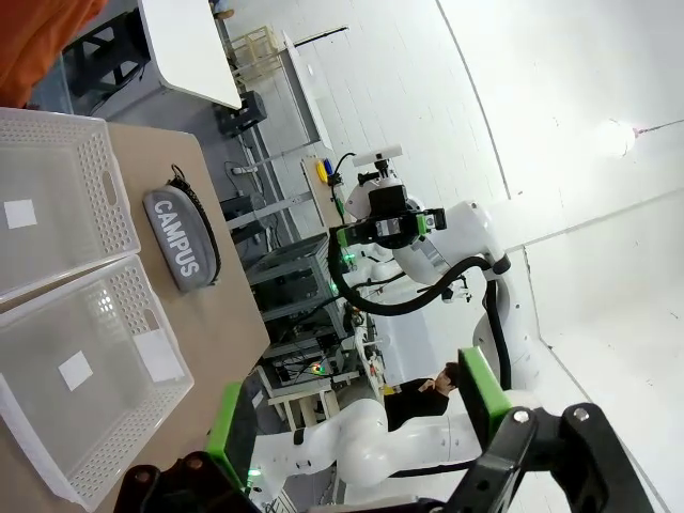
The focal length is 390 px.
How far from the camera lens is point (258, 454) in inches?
32.53

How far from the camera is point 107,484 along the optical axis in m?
0.313

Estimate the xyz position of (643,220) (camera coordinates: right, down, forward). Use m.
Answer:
(3.570, -0.499, 3.628)

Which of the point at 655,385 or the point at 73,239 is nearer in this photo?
the point at 73,239

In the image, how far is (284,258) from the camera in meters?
2.808

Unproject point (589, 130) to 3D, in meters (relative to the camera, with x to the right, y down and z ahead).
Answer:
(2.690, -1.443, 3.493)

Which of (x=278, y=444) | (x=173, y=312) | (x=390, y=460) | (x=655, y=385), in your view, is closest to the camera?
(x=173, y=312)

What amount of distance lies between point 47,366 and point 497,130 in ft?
13.609

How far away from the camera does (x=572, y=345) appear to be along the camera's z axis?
3.792 meters

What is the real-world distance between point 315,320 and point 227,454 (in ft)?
9.095

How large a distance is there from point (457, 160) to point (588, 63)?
1969mm

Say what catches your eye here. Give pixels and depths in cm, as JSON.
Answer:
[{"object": "basket", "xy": [80, 386], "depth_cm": 39.8}, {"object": "pouch", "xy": [183, 238], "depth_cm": 68.4}]

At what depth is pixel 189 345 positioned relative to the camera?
2.229ft

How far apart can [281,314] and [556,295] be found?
3.206 metres

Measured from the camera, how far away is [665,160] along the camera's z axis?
3.369 m

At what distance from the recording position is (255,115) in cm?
331.4

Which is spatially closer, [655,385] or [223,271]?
[223,271]

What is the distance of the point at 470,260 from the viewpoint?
636mm
